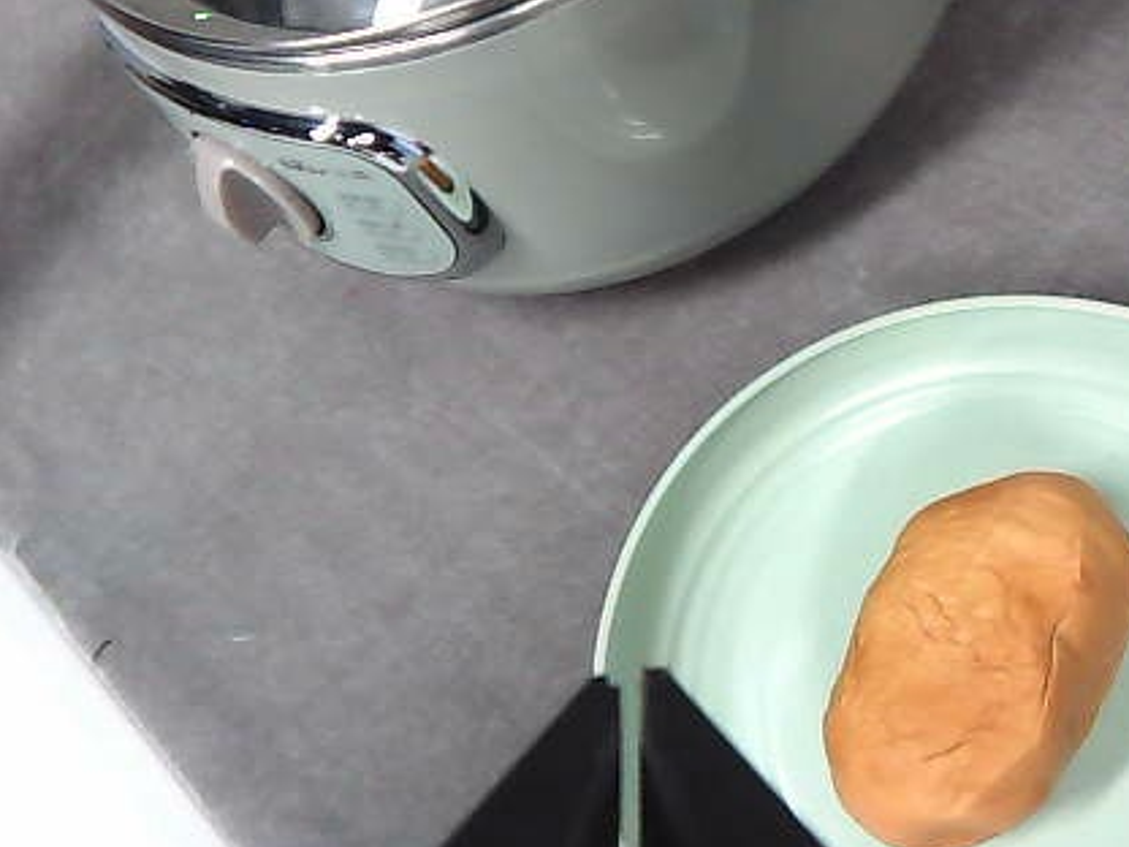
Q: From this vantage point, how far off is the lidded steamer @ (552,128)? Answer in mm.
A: 287 millimeters.
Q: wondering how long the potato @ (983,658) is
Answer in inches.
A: 3.6 inches.
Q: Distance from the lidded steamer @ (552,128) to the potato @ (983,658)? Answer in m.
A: 0.153 meters.
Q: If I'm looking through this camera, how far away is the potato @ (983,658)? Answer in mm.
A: 261 millimeters.
